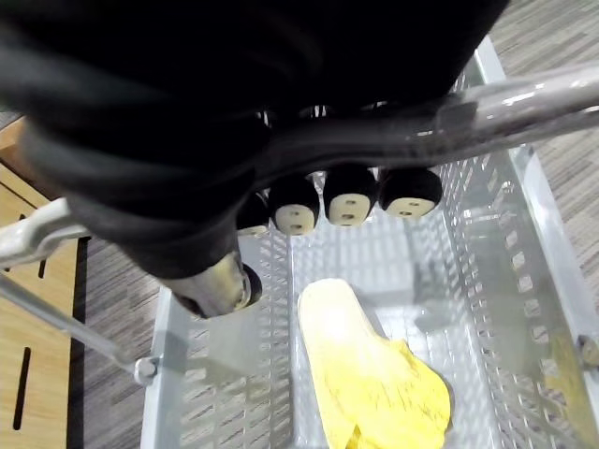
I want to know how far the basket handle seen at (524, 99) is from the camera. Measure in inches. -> 2.6 inches, roughly.
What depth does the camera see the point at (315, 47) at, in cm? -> Estimated at 5.6 centimeters.
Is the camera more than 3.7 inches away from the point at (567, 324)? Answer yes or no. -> yes
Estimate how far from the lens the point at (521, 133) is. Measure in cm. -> 7.1 centimeters.
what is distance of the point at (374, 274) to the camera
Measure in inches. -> Somewhere near 14.1 inches.
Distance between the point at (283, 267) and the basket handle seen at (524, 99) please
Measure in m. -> Looks like 0.305 meters.
